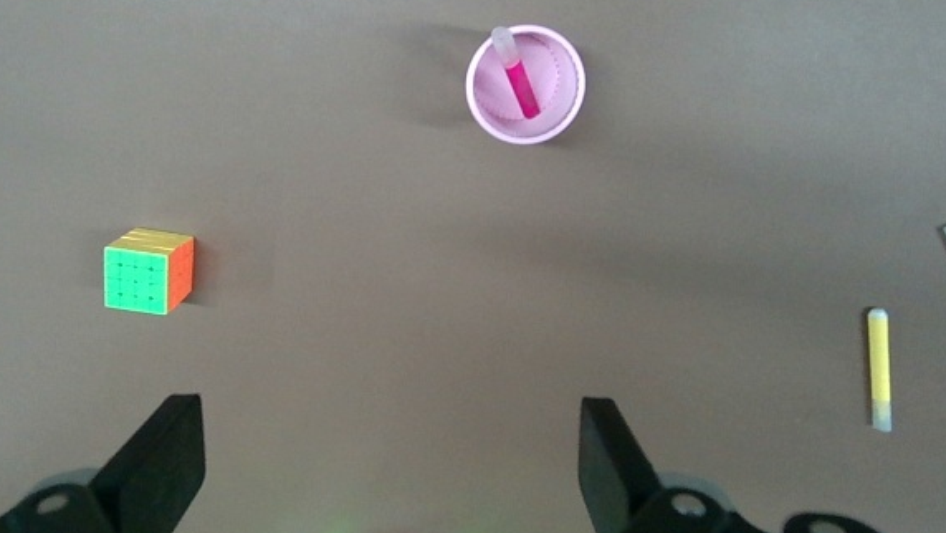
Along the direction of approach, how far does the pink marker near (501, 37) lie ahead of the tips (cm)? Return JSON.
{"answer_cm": 31.4}
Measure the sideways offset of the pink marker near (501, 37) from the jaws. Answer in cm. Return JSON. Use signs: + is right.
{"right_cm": 6.1}
